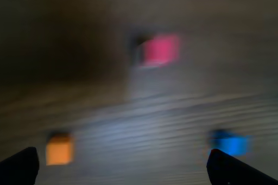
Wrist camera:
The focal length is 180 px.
Along the gripper's axis, how far is the orange cube at 59,149 ahead of the jaws?
Options: 0.135 m | 0.219 m | 0.051 m | 0.083 m
0.083 m
Across and up/down, how far is the red cube at 160,50 from where the TCP is pointing?
Options: right: 0.034 m, then down: 0.032 m | right: 0.034 m, then up: 0.032 m | left: 0.034 m, then down: 0.032 m | left: 0.034 m, then up: 0.032 m
right: 0.034 m, then up: 0.032 m
how far sideways is the blue cube at 230,143 from the tool tip
Options: right: 0.147 m | left: 0.147 m
right: 0.147 m
Is the red cube at 160,50 beyond where the jaws end up after a 0.3 m advance along their pointing direction?
Options: No | Yes
No
sideways move needed to align with the orange cube at 59,149?
Options: right: 0.078 m | left: 0.078 m
left: 0.078 m
Teleop check — nudging the hand 0.06 m forward, would it still be short of the blue cube at 230,143?
Options: No | Yes
Yes
